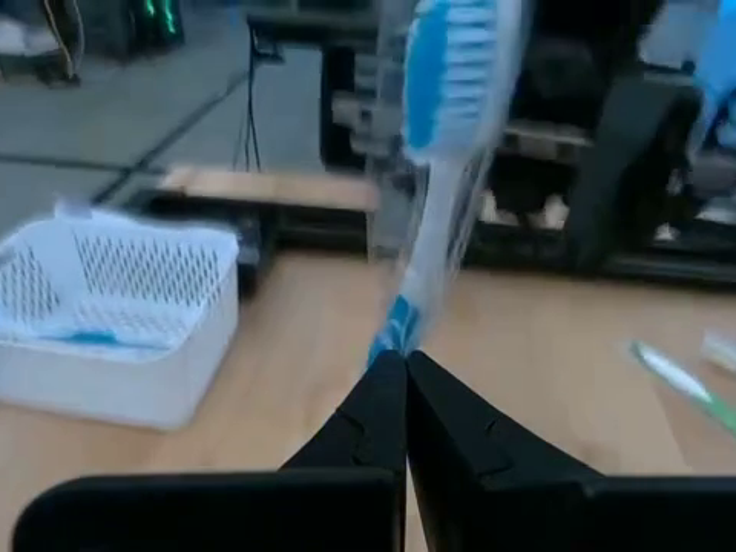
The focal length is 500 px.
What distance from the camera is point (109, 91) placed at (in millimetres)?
3432

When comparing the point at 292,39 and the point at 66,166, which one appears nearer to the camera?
the point at 292,39

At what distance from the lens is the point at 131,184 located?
2.37m

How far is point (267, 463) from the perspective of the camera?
33.8 centimetres

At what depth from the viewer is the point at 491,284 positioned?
1.659ft

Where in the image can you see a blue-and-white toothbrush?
[442,169]

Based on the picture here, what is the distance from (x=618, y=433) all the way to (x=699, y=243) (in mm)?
278

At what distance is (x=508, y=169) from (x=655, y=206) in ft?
0.19

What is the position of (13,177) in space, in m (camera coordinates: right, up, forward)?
(-1.761, 0.490, 2.391)

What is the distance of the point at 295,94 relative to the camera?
3.34 m

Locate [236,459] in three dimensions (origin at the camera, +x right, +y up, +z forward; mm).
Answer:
(-91, -127, 340)

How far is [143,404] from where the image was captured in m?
0.33

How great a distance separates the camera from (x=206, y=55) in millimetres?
4109

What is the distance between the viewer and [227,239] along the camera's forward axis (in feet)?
1.32

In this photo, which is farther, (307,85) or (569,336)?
(307,85)

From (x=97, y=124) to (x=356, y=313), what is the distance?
10.164 ft

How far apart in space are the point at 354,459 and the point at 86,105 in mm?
3823

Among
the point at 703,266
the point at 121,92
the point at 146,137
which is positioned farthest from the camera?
the point at 121,92
